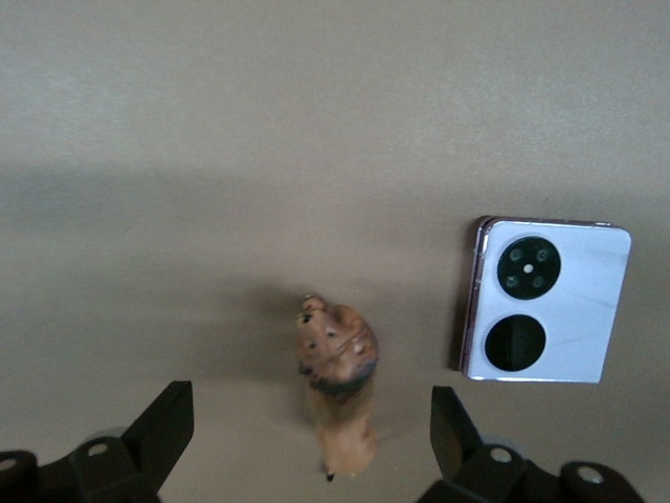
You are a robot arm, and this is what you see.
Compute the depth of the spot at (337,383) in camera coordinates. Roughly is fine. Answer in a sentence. The spot at (337,383) has a depth from the camera of 18 cm.
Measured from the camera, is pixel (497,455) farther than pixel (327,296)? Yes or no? No
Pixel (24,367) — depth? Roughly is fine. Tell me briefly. The distance from the camera to pixel (24,367) is 22 cm.
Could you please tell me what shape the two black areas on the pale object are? The two black areas are round, like circles.
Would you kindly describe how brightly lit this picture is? The lighting is rather dim, with soft shadows across the surface.
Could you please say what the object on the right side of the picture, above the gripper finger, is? It appears to be a white folding phone with its cameras facing up.
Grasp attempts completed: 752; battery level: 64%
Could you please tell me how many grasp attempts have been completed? 752 grasp attempts
